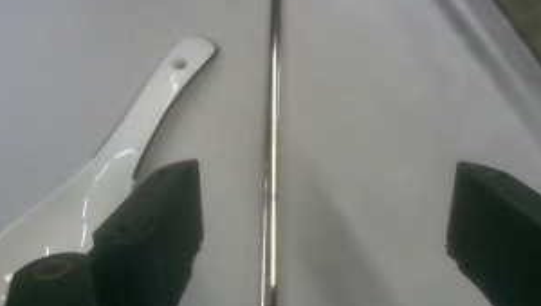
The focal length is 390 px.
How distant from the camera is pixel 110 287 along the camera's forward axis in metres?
0.067

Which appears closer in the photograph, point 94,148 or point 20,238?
point 20,238

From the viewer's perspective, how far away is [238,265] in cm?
15.3

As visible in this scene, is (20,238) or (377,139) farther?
(377,139)

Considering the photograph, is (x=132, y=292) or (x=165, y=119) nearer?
(x=132, y=292)

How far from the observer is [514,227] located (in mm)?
73

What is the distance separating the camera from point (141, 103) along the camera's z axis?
0.157 m

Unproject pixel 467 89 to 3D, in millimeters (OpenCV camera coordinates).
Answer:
(89, -29, 171)

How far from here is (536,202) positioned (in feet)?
0.243

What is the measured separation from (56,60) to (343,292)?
157 mm

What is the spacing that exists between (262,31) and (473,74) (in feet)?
0.321

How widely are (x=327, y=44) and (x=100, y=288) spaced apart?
14.4 centimetres

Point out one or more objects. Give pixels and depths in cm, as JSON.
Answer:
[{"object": "white ceramic spoon", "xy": [87, 193], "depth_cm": 14.8}, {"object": "thin metal rod", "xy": [271, 123], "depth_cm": 16.8}]

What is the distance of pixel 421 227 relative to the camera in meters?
0.155

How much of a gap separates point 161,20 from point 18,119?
74mm

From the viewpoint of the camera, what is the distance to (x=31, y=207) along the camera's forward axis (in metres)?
0.160

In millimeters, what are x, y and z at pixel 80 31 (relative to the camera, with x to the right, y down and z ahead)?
(-86, -55, 181)

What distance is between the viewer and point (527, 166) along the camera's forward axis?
0.530 ft
